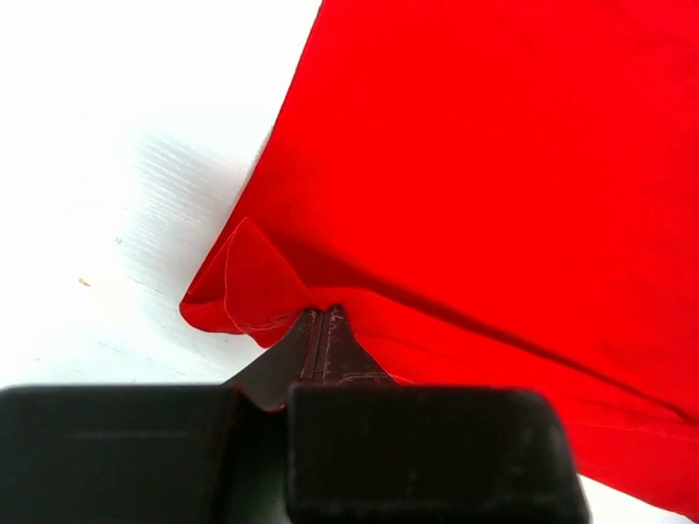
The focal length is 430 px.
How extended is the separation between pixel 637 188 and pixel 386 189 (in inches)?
5.57

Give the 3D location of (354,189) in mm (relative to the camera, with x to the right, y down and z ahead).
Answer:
(7, -38, 215)

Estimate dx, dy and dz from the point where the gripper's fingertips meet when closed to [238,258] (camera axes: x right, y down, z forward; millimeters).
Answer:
(-45, -21, 63)

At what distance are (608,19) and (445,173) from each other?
103mm

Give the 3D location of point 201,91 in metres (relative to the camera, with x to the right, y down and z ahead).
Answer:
(-0.062, -0.078, 0.191)

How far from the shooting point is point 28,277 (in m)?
0.213

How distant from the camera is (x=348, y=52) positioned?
0.192m

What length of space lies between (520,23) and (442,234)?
0.345ft

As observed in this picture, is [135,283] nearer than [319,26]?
No

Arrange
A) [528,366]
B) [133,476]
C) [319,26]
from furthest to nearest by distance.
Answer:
[528,366] > [319,26] > [133,476]

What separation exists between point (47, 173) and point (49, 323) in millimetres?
80

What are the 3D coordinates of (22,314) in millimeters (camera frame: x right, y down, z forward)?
(-165, 25, 219)

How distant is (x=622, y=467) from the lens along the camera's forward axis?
0.312 metres

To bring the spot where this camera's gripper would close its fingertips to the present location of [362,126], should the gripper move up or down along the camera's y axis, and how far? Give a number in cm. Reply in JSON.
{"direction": "up", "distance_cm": 8.4}

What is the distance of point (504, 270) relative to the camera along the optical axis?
0.792ft

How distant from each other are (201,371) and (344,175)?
0.137 meters

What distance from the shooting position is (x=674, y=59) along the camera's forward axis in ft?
0.695

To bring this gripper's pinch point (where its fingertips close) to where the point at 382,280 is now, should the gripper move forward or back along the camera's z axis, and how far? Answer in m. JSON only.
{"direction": "forward", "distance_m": 0.086}

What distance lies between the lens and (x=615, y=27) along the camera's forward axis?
20.3 centimetres

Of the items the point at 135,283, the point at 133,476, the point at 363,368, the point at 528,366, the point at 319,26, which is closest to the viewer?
the point at 133,476

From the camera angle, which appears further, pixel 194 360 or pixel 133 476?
pixel 194 360

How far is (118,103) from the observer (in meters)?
0.188

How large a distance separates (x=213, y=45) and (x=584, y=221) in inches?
8.28

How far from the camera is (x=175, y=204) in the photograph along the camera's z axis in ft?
0.682

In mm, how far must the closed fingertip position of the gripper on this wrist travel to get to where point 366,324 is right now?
96

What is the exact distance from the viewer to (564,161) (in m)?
0.223
